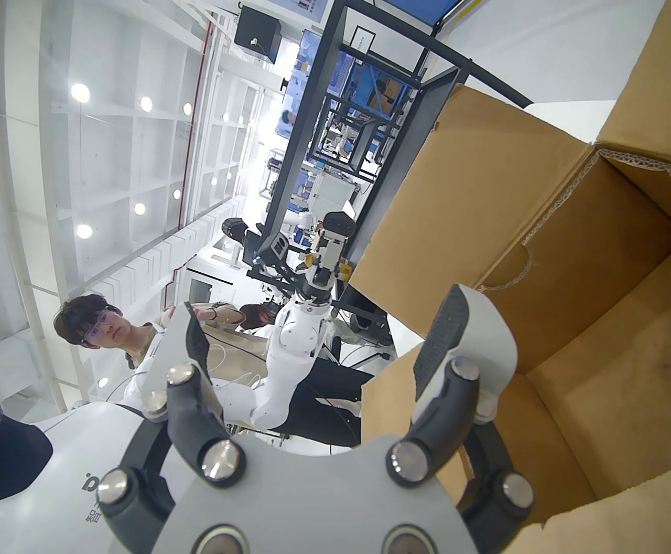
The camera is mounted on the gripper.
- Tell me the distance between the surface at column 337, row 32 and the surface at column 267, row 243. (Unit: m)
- 0.602 meters.
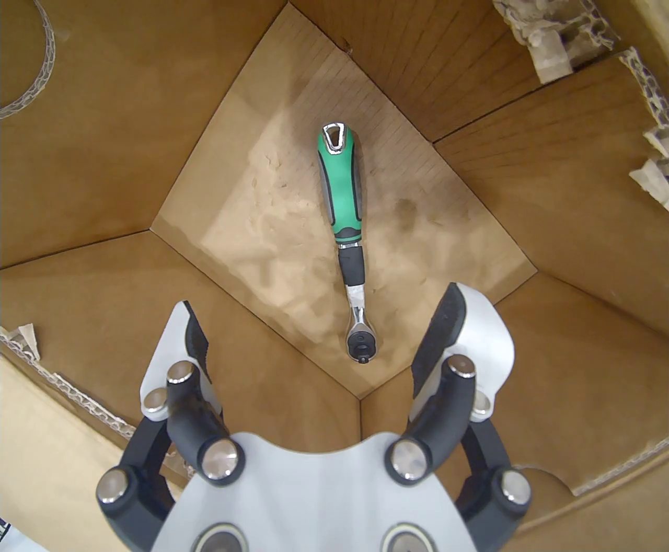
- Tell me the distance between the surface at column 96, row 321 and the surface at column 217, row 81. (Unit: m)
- 0.180 meters.
